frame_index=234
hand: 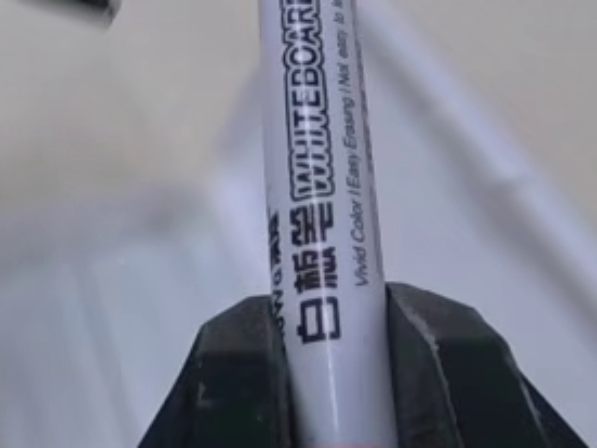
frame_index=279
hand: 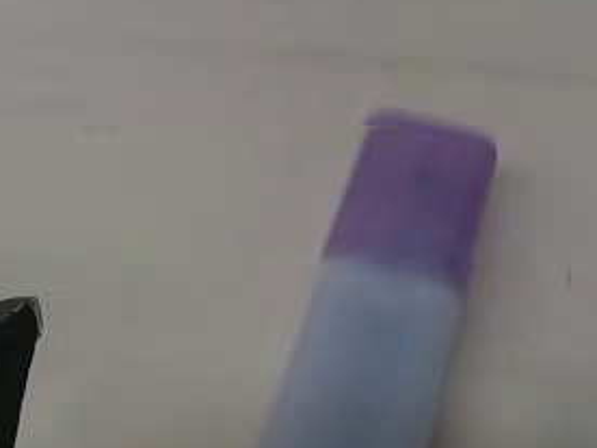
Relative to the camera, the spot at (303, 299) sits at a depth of 16.0 centimeters.
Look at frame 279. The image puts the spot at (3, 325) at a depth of 9.0 centimeters.
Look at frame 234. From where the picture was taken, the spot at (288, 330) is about 9.1 centimeters away.
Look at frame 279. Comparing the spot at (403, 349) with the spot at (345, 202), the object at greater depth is the spot at (345, 202).
